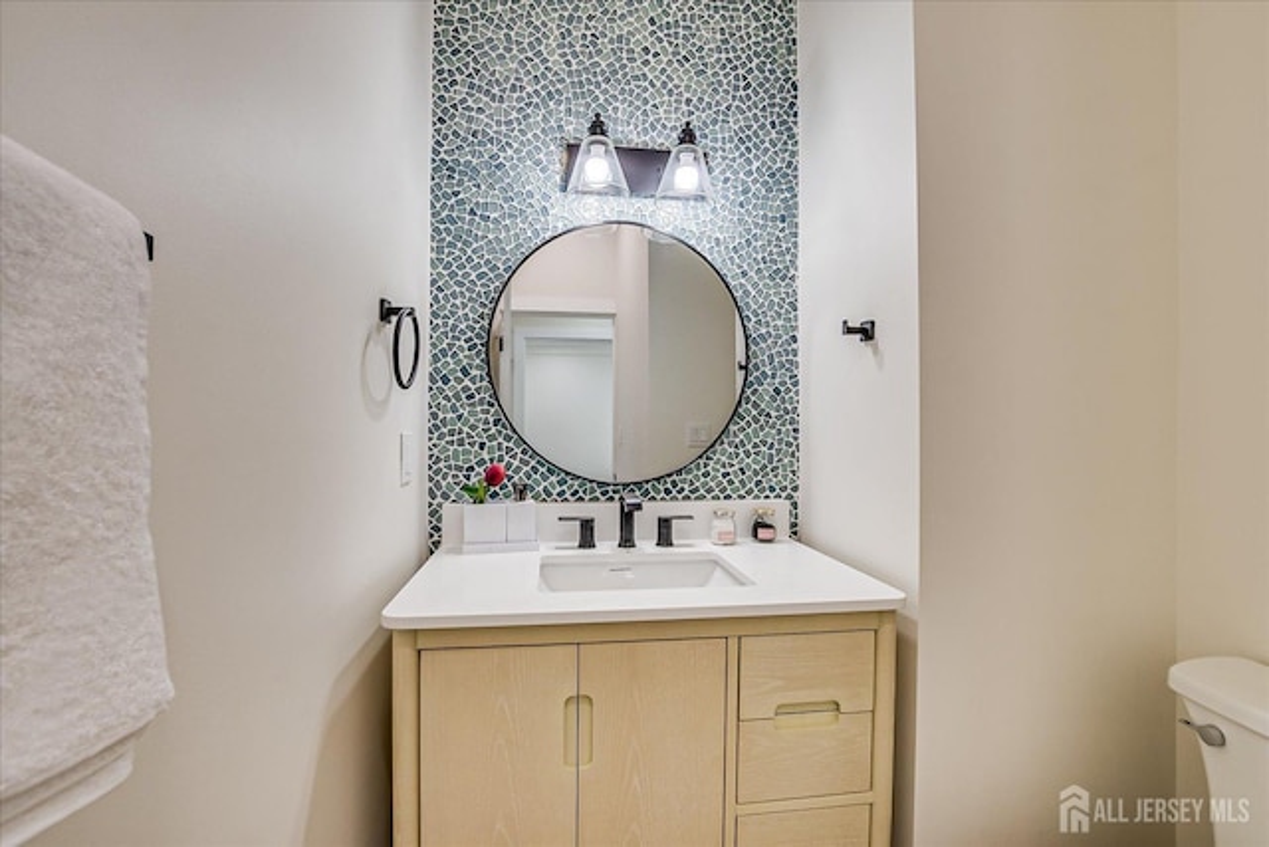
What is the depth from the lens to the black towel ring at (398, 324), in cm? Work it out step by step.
Edge pixels: (385, 298), (408, 389)
Physical size parallel to the image plane ≈ 20.9 cm
Size in the image = sqrt((408 - 385)^2 + (389 - 298)^2) = 94 px
Focal length ≈ 580 px
Depth = focal length * physical size / size in the image = 580 * 20.9 / 94 = 129.0 cm
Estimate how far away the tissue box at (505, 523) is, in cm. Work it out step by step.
Edge pixels: (462, 527), (537, 525)
Physical size parallel to the image plane ≈ 21.2 cm
Size in the image = sqrt((537 - 462)^2 + (527 - 525)^2) = 75 px
Depth = focal length * physical size / size in the image = 580 * 21.2 / 75 = 163.9 cm
